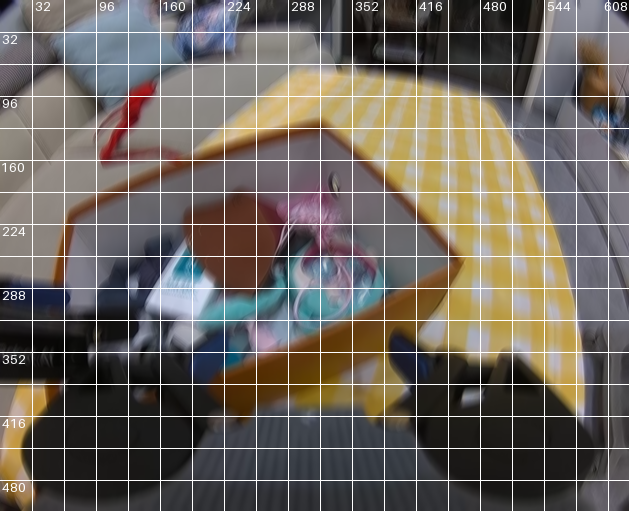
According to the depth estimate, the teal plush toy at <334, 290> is 26.5 cm from the camera.
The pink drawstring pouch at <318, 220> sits 28.6 cm from the camera.
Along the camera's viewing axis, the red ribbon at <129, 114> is 56.4 cm out.
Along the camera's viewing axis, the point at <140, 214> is 27.1 cm out.
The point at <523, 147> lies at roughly 127.8 cm from the camera.
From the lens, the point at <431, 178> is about 40.9 cm away.
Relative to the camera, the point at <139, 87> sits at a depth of 72.9 cm.
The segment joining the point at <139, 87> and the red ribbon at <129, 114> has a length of 29.7 cm.
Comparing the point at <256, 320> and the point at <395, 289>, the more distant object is the point at <395, 289>.
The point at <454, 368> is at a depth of 8.0 cm.
